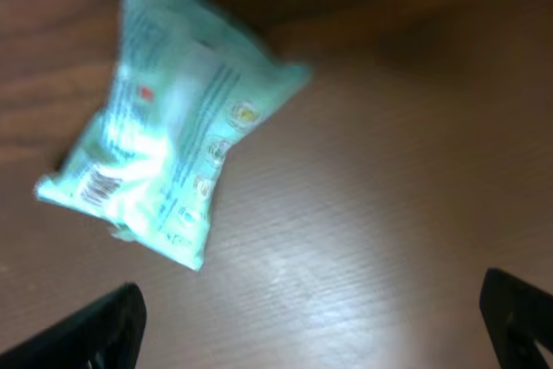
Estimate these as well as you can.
If the photo is trimmed a little at a time from the bottom, which of the green packet at 201,85 or the barcode at 103,185 gets cut off first?
The barcode
Suppose a check flags an error unless the green packet at 201,85 sits left of the gripper from the camera's view. Would the check pass?
Yes
Suppose the photo is turned upside down. Does the barcode at 103,185 end up nearer the top than the green packet at 201,85?
Yes
A cursor meant for the barcode at 103,185 was placed on the green packet at 201,85 by mistake. Which direction, as seen in this photo, corrects it: left or right?
Left
Pushing it away from the image centre, which direction does the barcode at 103,185 go: right or left?
Left
